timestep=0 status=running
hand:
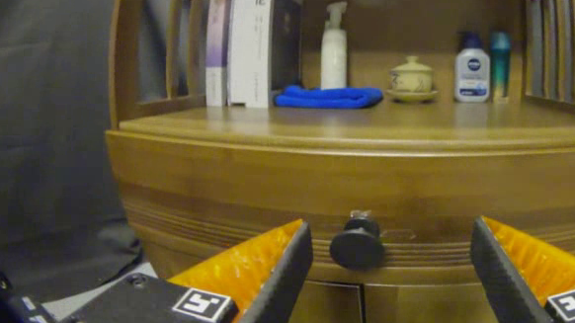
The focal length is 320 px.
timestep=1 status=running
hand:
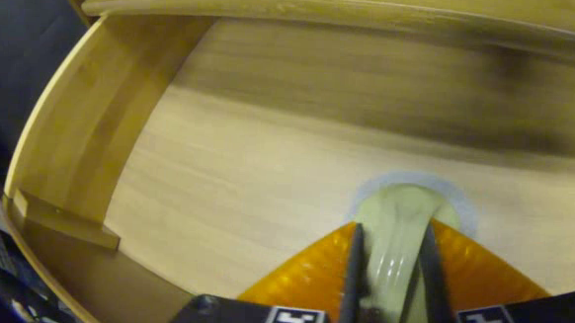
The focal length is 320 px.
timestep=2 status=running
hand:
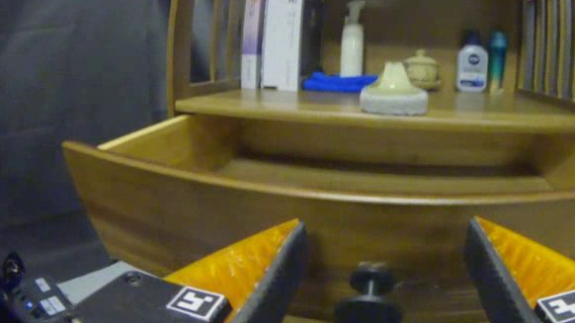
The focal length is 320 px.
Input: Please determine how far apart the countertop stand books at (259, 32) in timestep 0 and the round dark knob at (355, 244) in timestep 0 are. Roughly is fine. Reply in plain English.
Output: The distance is about 35 cm.
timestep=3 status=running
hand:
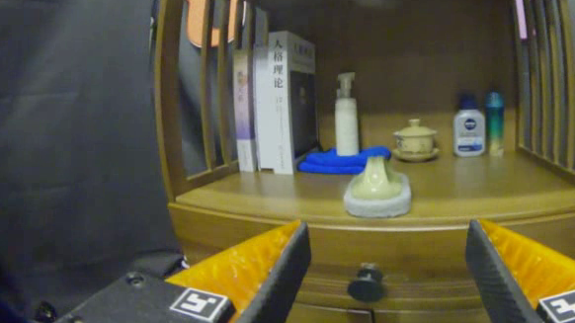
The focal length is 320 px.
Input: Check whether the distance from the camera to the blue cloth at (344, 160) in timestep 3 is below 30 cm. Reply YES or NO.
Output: NO
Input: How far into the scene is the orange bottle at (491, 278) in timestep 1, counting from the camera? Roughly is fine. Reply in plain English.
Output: 8 cm, roughly.
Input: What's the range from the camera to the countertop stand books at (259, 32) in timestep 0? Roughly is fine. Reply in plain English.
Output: It's roughly 42 cm from the lens.
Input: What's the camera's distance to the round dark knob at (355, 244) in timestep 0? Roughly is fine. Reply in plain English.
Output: Its depth is about 21 cm.
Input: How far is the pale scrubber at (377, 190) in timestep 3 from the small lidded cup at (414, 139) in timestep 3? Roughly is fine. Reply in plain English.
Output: Best guess: 26 cm.
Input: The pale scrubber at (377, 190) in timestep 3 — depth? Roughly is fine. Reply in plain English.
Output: The camera is 33 cm from the pale scrubber at (377, 190) in timestep 3.
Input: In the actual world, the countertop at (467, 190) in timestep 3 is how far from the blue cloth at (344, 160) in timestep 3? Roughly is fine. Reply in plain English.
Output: They're about 22 cm apart.
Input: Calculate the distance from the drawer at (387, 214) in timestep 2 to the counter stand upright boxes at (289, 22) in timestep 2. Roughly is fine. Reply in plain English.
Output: My estimate is 43 cm.
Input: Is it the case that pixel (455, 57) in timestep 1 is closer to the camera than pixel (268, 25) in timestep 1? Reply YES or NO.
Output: YES
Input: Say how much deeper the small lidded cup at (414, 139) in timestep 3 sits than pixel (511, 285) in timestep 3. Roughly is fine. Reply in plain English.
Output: The small lidded cup at (414, 139) in timestep 3 sits 46 cm further back.
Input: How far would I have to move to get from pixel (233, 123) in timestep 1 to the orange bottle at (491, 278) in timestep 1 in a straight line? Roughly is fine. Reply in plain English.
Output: Estimated: 22 cm.
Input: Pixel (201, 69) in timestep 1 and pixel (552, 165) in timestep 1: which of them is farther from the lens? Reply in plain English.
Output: Pixel (201, 69) in timestep 1 is further.
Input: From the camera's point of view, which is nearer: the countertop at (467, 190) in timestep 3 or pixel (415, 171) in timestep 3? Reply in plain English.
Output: The countertop at (467, 190) in timestep 3, I think.
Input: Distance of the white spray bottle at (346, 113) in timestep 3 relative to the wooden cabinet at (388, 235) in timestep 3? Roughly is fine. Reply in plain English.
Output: Just about 35 cm.
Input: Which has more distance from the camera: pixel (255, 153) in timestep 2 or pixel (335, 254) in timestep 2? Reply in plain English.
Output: That's pixel (255, 153) in timestep 2.
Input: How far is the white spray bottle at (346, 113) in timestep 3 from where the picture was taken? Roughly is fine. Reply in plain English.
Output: Looks like 60 cm.
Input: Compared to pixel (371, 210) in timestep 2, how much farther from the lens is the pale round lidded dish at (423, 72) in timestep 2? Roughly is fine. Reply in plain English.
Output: Looks like 34 cm.
